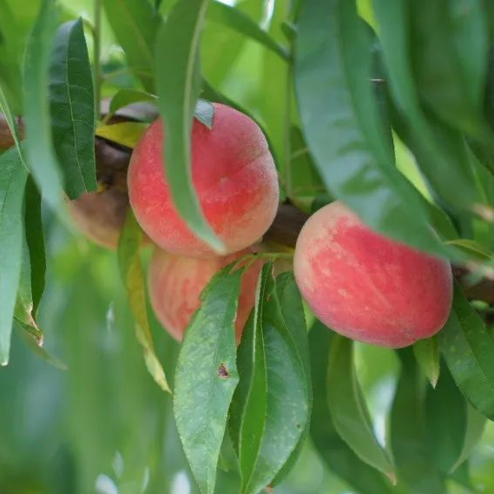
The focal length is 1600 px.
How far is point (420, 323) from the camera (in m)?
0.633
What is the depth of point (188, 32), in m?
0.572
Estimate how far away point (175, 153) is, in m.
0.528
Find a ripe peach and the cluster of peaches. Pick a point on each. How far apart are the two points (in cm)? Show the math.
Ripe peach: at (369, 280), depth ~ 63.5 cm
Cluster of peaches: at (241, 216), depth ~ 64.5 cm
Gap across the image ~ 5.6 cm
Depth gap = 64.5 - 63.5 = 1.0 cm
Distance = sqrt(gap across the image**2 + depth gap**2) = sqrt(5.6**2 + 1.0**2) = 5.7 cm
